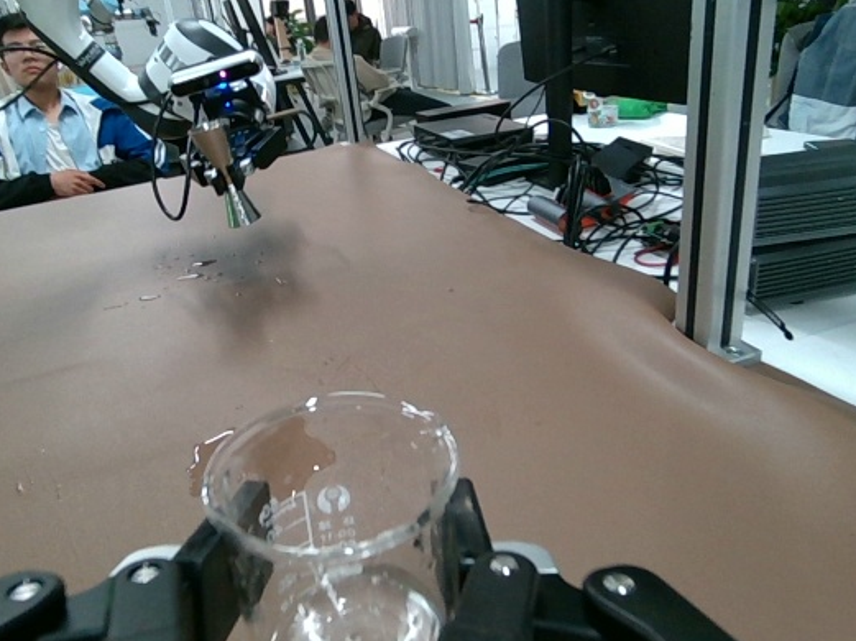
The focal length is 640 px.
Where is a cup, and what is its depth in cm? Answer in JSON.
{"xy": [337, 569], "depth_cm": 12.1}
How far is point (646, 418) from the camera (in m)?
0.467
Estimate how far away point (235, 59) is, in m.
0.719
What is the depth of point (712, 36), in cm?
44.2
